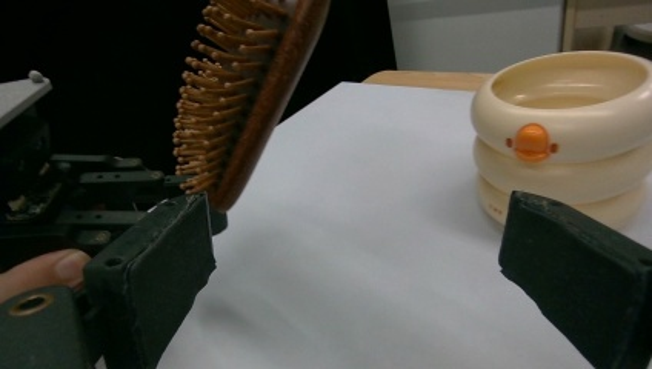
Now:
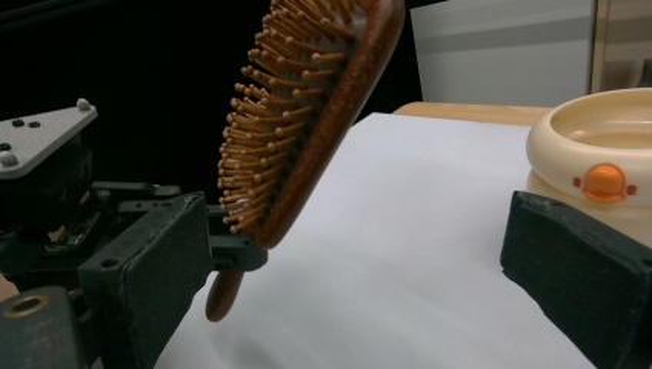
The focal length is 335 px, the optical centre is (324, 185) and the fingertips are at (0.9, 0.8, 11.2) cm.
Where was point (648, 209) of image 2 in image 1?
[570, 166]
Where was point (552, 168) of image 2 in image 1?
[490, 130]
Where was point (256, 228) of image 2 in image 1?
[210, 192]
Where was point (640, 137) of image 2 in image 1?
[573, 99]
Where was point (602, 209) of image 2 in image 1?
[533, 168]
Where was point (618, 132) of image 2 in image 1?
[557, 96]
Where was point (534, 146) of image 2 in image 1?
[476, 110]
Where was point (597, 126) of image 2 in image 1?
[538, 90]
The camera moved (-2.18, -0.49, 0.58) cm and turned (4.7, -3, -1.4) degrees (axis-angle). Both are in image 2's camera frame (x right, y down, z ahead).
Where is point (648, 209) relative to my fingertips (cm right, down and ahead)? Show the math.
In image 1: (570, 166)
Lens distortion: small
Corrected for the turn = (570, 166) rotated by (-4.7, 3, 1.4) degrees = (598, 200)
Parallax in x = 598 - 648 = -50 px
Pixels from centre = 598 - 324 = 274 px
Depth = (focal length * move right - pixels from centre * move ahead) / parallax = (335 * (-2.18) - 274 * 0.58) / (-50) = (-730.3 - 158.92) / (-50) = -889.22 / (-50) = 17.8 cm
Right of the camera ~ 17.4 cm
Down from the camera ~ 1.3 cm
Offset = (right, down, depth) - fingertips = (17.4, 1.3, 17.8) - (0.9, 0.8, 11.2) = (16.5, 0.5, 6.6) cm
Would closing now pinch that exact spot? no
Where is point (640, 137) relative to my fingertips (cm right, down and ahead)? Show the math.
In image 1: (573, 99)
Lens distortion: small
Corrected for the turn = (573, 99) rotated by (-4.7, 3, 1.4) degrees = (598, 131)
Parallax in x = 598 - 640 = -42 px
Pixels from centre = 598 - 324 = 274 px
Depth = (focal length * move right - pixels from centre * move ahead) / parallax = (335 * (-2.18) - 274 * 0.58) / (-42) = (-730.3 - 158.92) / (-42) = -889.22 / (-42) = 21.2 cm
Right of the camera ~ 20.2 cm
Down from the camera ~ -3.0 cm
Offset = (right, down, depth) - fingertips = (20.2, -3.0, 21.2) - (0.9, 0.8, 11.2) = (19.3, -3.8, 10.0) cm
Would closing now pinch that exact spot? no
